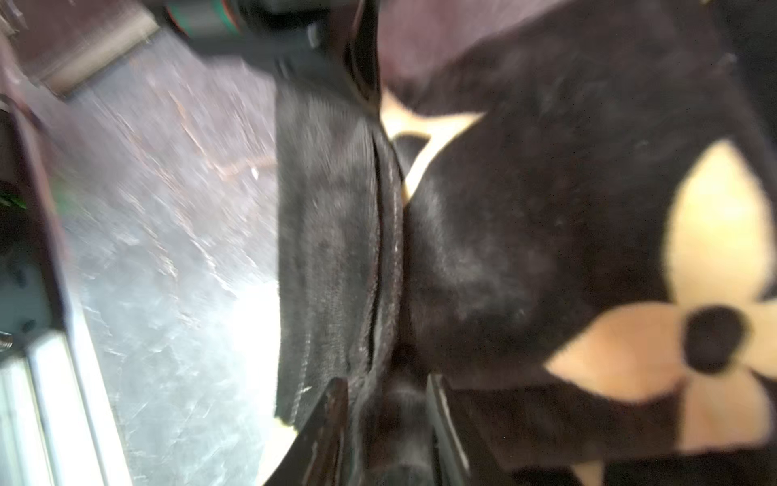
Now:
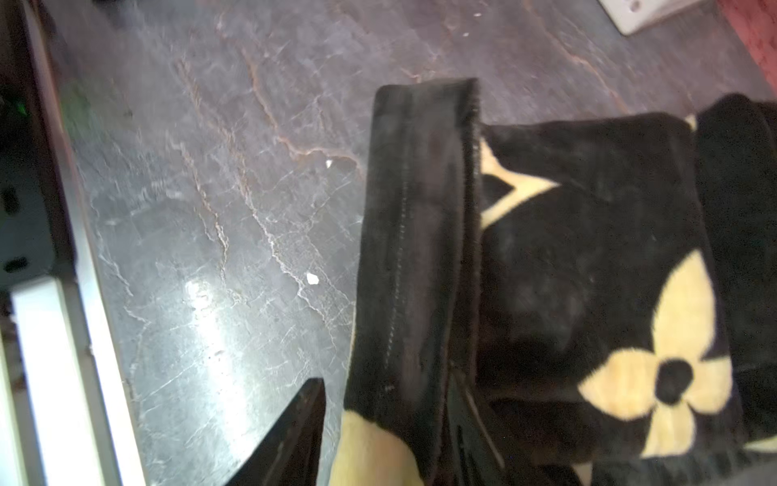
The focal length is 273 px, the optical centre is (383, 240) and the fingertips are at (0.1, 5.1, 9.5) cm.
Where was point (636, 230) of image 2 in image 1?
[613, 139]
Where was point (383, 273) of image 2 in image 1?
[295, 271]
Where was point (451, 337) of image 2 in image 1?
[372, 327]
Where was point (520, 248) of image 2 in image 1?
[447, 207]
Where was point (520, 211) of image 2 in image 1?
[440, 162]
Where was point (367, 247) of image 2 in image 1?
[282, 247]
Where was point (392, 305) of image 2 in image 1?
[306, 304]
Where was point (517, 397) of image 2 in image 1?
[465, 387]
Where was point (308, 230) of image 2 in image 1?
[243, 243]
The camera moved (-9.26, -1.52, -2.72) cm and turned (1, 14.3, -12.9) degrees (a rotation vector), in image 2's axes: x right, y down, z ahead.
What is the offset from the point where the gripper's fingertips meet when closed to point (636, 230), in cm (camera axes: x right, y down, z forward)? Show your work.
Same point in image 1: (613, 139)
Lens distortion: small
Without the rotation = (613, 139) rotated by (-1, -14.3, 12.9) degrees = (527, 198)
Parallax in x = 527 - 636 = -109 px
Pixels from centre = 527 - 383 = 144 px
Depth = (focal length * move right - pixels from centre * move ahead) / parallax = (273 * (-9.26) - 144 * (-2.72)) / (-109) = (-2527.98 - (-391.68)) / (-109) = -2136.3 / (-109) = 19.6 cm
Right of the camera = (x - centre x) * depth / focal length = (636 - 383) * 19.6 / 273 = 18.2 cm
Down from the camera = (y - centre y) * depth / focal length = (230 - 240) * 19.6 / 273 = -0.7 cm
From the fingertips = (right, down, depth) - fingertips = (18.2, -0.7, 19.6) - (0.1, 5.1, 9.5) = (18.1, -5.8, 10.1) cm
Would the fingertips close on that exact spot? no
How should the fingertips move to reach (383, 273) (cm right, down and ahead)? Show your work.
Same point in image 1: (295, 271)
Lens distortion: small
Without the rotation = (295, 271) rotated by (-1, -14.3, 12.9) degrees = (205, 249)
Parallax in x = 205 - 383 = -178 px
Pixels from centre = 205 - 383 = -178 px
Depth = (focal length * move right - pixels from centre * move ahead) / parallax = (273 * (-9.26) - (-178) * (-2.72)) / (-178) = (-2527.98 - 484.16) / (-178) = -3012.14 / (-178) = 16.9 cm
Right of the camera = (x - centre x) * depth / focal length = (383 - 383) * 16.9 / 273 = 0.0 cm
Down from the camera = (y - centre y) * depth / focal length = (273 - 240) * 16.9 / 273 = 2.0 cm
From the fingertips = (right, down, depth) - fingertips = (0.0, 2.0, 16.9) - (0.1, 5.1, 9.5) = (-0.1, -3.1, 7.4) cm
Would the fingertips close on that exact spot? no
